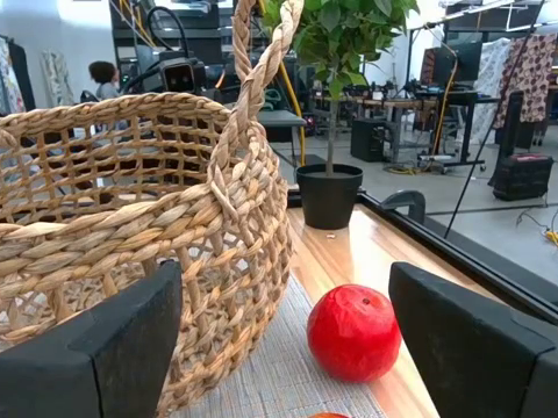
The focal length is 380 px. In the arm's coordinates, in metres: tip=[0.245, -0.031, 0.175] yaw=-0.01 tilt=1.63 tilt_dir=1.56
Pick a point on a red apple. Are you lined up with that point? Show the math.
Red apple: at (352, 332)
Spot straight below the gripper: below the picture
Gap right in the picture ≈ 0.062 m
Gap up in the picture ≈ 0.155 m
Picture right, in the arm's axes = (cos(yaw), sin(yaw)) = (cos(-0.01), sin(-0.01)) = (1.000, -0.010)
Picture up, in the arm's axes = (-sin(yaw), cos(yaw)) = (0.010, 1.000)
Move = gap right × picture right + gap up × picture up = 0.062 × (1.000, -0.010) + 0.155 × (0.010, 1.000) = (0.064, 0.154) m
New position = tip + move = (0.245, -0.031) + (0.064, 0.154) = (0.309, 0.123) m
Distance to move = √(0.064² + 0.154²) = 0.167 m
Lined up (within 0.02 m)? 0.167 ≥ 0.02, so no
